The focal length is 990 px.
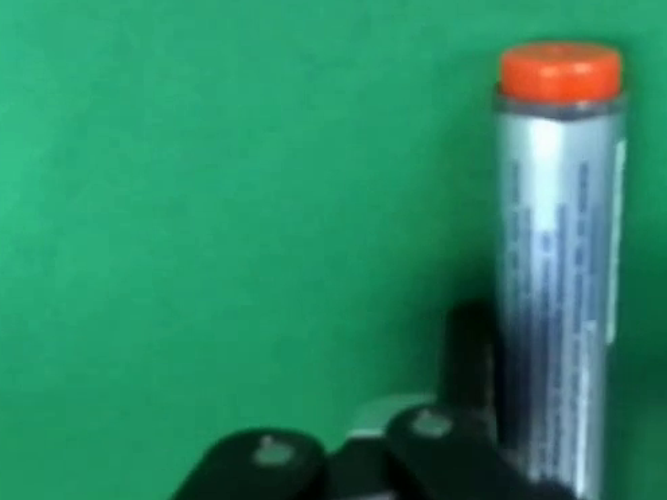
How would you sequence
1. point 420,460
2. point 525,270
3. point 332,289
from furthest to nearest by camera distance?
point 332,289
point 525,270
point 420,460

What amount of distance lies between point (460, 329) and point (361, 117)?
36 millimetres

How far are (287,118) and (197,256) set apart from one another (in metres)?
0.03

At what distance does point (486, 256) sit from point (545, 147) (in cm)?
3.0

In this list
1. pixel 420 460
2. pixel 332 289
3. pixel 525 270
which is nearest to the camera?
pixel 420 460

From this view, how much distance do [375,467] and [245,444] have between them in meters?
0.02

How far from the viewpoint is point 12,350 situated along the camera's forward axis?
17.6cm

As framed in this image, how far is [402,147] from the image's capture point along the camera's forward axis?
15.1cm

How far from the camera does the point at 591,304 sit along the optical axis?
140 mm

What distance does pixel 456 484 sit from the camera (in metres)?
0.11

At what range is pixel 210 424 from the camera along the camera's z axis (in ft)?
0.58

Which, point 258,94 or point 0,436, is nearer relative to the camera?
point 258,94

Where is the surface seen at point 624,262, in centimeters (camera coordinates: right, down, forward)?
(4.6, 0.2, 15.3)

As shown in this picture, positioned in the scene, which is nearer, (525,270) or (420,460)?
(420,460)

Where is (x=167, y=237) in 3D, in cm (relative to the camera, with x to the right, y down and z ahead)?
(-2.6, -0.2, 16.4)

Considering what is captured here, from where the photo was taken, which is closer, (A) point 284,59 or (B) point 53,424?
(A) point 284,59

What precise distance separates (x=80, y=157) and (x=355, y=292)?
0.154 feet

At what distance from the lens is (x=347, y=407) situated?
0.558ft

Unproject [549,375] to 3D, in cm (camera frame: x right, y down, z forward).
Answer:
(3.2, 1.9, 14.4)

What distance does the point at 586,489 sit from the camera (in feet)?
0.50

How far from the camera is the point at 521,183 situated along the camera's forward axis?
0.13 meters

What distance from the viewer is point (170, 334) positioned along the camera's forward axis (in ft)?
0.56

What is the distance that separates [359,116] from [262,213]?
2.2 centimetres
